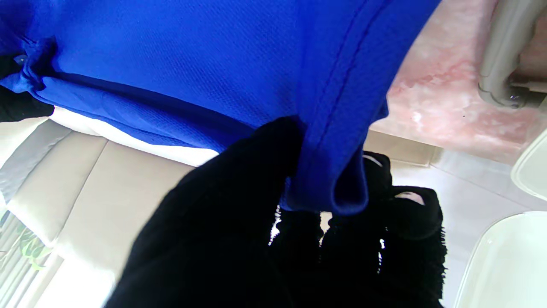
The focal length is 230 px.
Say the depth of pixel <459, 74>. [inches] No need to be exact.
7 inches from the camera.
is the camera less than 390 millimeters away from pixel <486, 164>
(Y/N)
Y.
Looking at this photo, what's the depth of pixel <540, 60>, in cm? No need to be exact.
15 centimeters.
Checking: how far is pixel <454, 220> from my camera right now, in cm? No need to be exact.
27 centimeters or so.
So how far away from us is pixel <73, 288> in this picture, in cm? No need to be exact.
I'd say 39 centimeters.
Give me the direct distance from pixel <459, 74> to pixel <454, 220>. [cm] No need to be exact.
Just about 18 centimeters.
